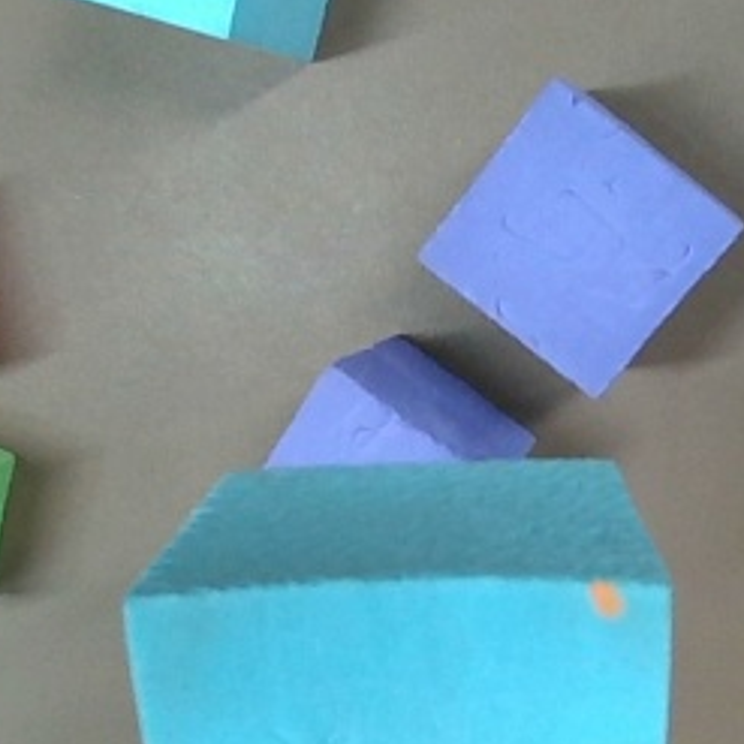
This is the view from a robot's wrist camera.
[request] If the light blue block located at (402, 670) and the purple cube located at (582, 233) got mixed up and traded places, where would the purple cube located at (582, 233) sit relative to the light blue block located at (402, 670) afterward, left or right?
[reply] left
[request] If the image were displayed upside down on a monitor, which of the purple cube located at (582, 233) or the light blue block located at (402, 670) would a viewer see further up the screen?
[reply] the light blue block
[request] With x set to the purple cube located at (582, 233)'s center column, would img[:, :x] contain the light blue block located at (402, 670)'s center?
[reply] yes
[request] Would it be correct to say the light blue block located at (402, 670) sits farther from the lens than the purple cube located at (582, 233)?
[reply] no
